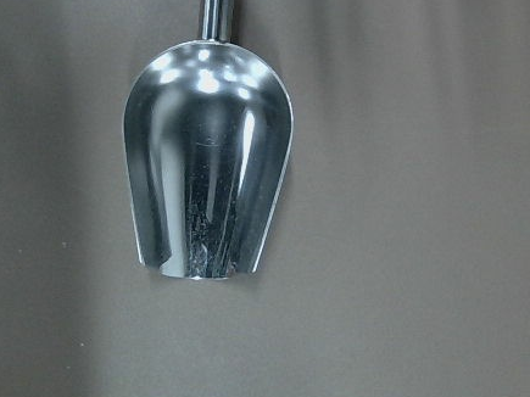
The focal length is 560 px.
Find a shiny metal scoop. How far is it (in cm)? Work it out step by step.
Position in the image: (207, 122)
Edges: (141, 73), (274, 73)
Size in pixels = 274 - 141 = 133 px
Actual size: about 7.4 cm
Depth = focal length * actual size / size in pixels = 560 * 7.4 / 133 = 31.2 cm
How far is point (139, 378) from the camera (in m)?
0.355
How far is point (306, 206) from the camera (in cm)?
36.4
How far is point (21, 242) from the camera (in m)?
0.350
